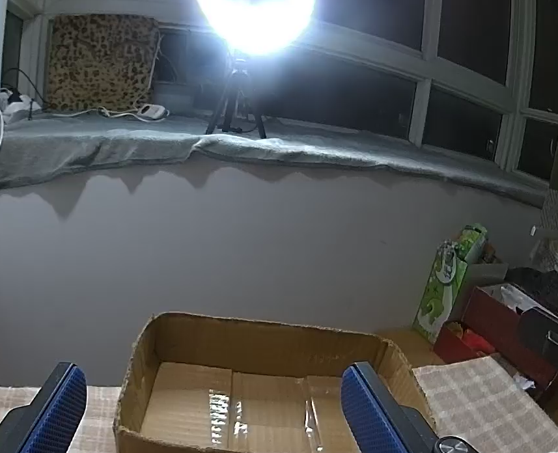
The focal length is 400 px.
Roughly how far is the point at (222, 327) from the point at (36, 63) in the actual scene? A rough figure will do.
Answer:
Just about 1.22 metres.
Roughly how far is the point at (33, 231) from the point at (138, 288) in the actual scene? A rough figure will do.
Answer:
Just about 0.24 metres.
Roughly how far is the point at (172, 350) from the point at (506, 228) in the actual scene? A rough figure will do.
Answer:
Just about 1.09 metres.
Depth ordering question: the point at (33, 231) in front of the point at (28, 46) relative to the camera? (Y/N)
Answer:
Y
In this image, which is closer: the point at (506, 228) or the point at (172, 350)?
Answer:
The point at (172, 350) is closer to the camera.
